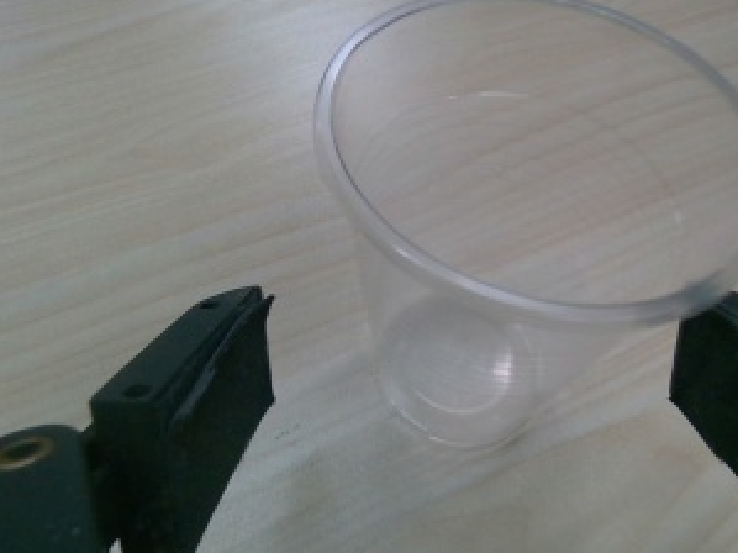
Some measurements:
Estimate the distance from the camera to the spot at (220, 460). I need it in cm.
8.2 cm
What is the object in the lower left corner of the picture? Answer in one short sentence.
It is a black jaw of the gripper.
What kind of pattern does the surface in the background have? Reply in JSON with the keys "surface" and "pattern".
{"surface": "tabletop", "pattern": "wood grain"}
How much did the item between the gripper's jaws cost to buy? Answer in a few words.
Can't tell from the photo.
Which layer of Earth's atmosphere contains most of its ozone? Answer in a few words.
The stratosphere.
